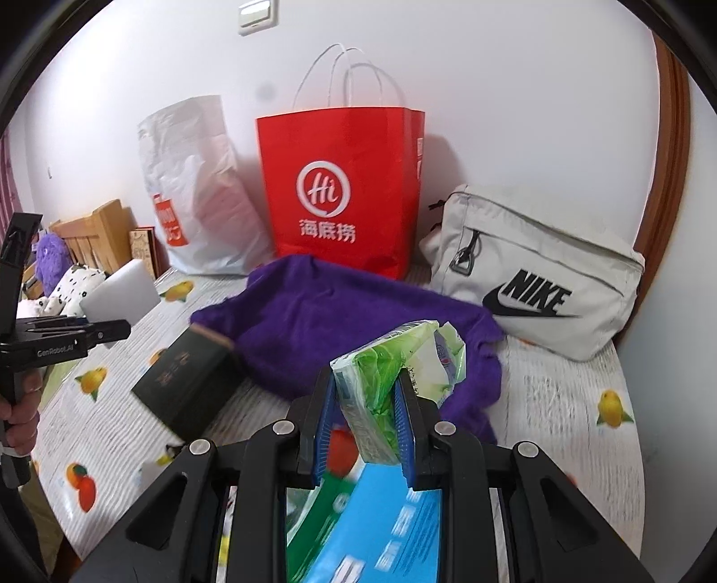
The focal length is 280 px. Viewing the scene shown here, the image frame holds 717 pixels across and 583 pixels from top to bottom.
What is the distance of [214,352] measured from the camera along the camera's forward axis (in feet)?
0.846

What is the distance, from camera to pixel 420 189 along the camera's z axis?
1.467ft

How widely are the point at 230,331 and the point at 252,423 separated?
0.136 m

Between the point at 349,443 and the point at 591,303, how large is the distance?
13.78 inches

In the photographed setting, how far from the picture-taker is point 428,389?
0.122m

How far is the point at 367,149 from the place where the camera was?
31.1 cm

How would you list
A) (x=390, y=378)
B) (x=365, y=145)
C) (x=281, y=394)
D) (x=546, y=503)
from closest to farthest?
(x=546, y=503)
(x=390, y=378)
(x=281, y=394)
(x=365, y=145)

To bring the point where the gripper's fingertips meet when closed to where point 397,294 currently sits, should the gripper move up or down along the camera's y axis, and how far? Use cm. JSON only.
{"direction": "up", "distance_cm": 5.2}

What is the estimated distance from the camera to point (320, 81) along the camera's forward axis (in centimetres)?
36.4

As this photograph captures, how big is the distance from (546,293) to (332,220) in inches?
12.47

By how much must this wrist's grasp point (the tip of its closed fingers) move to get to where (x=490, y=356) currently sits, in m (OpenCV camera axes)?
(0.141, 0.021, 0.153)

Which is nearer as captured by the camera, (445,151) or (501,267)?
(501,267)

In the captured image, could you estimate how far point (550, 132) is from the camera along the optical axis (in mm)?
312

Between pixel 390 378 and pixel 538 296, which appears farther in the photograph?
pixel 538 296

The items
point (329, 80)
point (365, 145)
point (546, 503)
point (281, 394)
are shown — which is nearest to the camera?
point (546, 503)

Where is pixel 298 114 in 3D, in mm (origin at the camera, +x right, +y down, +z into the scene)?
(-90, -261, 305)

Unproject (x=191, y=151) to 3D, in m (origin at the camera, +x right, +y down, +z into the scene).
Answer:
(-0.262, -0.233, 0.309)

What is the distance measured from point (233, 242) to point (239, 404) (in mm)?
279

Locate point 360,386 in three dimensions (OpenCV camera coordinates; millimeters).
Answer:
(-1, 32, 103)

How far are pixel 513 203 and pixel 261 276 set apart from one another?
1.264 ft

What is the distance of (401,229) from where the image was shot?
1.219 feet

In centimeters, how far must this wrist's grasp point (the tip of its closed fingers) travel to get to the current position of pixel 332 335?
23.5

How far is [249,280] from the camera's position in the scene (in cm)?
40.7

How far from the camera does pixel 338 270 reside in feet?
1.399

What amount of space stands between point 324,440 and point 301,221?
1.273 feet

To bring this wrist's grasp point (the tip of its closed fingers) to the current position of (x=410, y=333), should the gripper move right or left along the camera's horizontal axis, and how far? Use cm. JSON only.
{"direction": "right", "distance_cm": 2.2}

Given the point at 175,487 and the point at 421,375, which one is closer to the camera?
the point at 175,487
